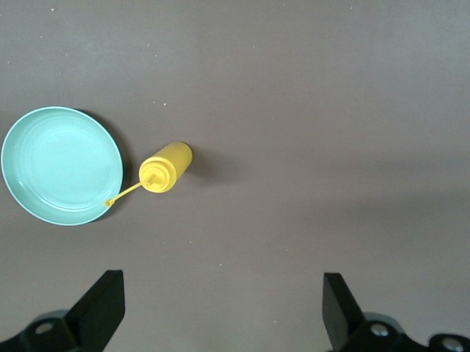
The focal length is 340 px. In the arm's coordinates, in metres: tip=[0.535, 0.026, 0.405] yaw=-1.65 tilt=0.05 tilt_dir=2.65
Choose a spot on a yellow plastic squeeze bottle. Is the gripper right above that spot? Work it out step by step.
Yellow plastic squeeze bottle: at (162, 168)
Where the gripper would land: (245, 152)
Offset right in the picture ~ -0.099 m
Offset up in the picture ~ 0.003 m
Picture right, in the arm's axes = (cos(yaw), sin(yaw)) = (cos(-1.65), sin(-1.65)) = (-0.079, -0.997)
Picture up, in the arm's axes = (-sin(yaw), cos(yaw)) = (0.997, -0.079)
Move = offset right * picture right + offset up * picture up = -0.099 * (-0.079, -0.997) + 0.003 * (0.997, -0.079) = (0.011, 0.098) m
New position = tip + move = (0.535, 0.026) + (0.011, 0.098) = (0.546, 0.124) m
Length of the move = sqrt(0.011**2 + 0.098**2) = 0.099 m
Lined up (within 0.02 m)? 0.099 >= 0.02, so no
